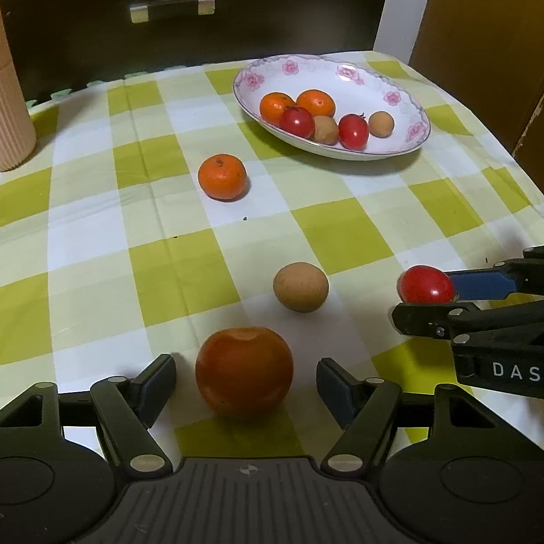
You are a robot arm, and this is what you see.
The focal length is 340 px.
Is the pixel column number of the flowered plate at (357,89) higher than that of the image's centre column?
yes
If the photo is rotated 90 degrees clockwise, which ends up farther left: the tangerine at (222,174) or the brown round fruit at (300,284)?
the brown round fruit
Of the statements the large orange-red fruit at (245,367) is nearer or the tangerine at (222,174) is nearer, regarding closeness to the lens, which one holds?
the large orange-red fruit is nearer
